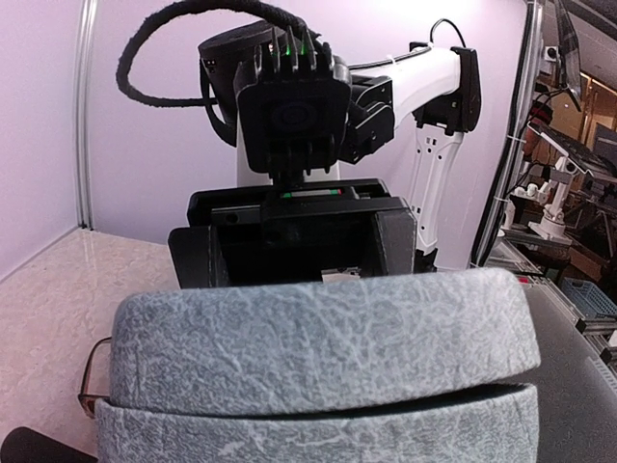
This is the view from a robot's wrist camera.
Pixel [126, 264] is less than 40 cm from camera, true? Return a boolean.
False
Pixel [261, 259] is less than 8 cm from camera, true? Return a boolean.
False
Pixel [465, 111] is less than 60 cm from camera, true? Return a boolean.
True
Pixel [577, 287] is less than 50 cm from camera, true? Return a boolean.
False
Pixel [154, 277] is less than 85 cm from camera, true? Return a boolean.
True
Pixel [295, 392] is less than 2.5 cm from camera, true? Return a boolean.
False
